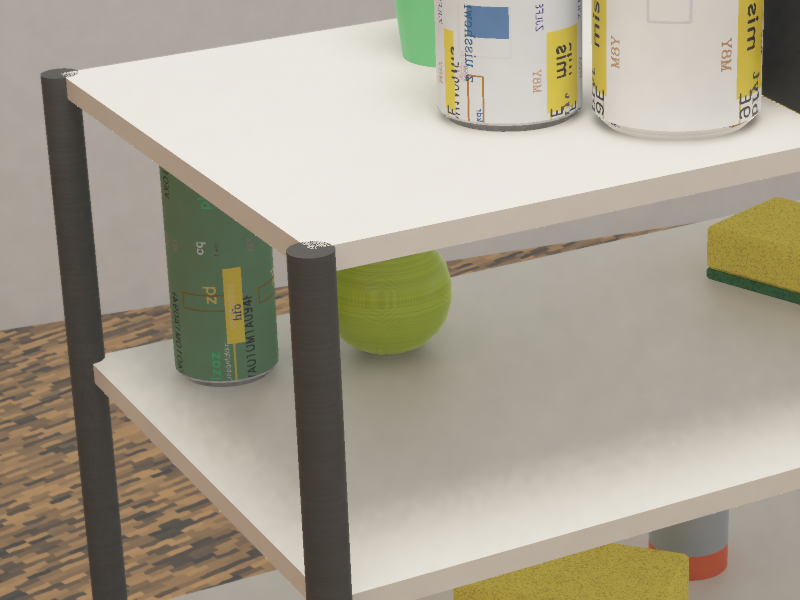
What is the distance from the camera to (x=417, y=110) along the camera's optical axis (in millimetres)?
999

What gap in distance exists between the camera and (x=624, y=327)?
114.8 cm

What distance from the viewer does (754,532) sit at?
1255 mm

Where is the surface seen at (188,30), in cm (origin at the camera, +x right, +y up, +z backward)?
(-45.5, 57.9, -467.3)

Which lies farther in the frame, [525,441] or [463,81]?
[525,441]

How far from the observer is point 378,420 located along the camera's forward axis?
3.449ft

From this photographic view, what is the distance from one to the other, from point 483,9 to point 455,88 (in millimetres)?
41

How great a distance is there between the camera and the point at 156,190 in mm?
4775

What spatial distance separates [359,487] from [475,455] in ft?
0.200

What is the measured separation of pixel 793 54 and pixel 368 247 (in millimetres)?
241

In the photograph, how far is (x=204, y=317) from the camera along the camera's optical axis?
3.533 ft

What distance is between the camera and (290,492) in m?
0.983

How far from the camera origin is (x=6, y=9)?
178.32 inches

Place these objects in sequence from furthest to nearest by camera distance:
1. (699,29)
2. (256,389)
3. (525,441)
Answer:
1. (256,389)
2. (525,441)
3. (699,29)

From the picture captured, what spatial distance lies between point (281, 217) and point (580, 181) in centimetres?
12.6

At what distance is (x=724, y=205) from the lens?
5263 mm

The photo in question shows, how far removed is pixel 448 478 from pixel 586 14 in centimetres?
29.2

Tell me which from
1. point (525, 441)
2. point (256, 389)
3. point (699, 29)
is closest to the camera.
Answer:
point (699, 29)

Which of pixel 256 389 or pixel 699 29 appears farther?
pixel 256 389

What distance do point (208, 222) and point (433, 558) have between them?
0.228 m

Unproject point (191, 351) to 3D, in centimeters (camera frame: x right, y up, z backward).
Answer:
(-10.4, -2.6, -108.8)

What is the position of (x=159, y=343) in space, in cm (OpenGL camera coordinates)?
(-12.7, -2.3, -115.0)

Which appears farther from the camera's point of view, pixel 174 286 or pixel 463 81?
pixel 174 286
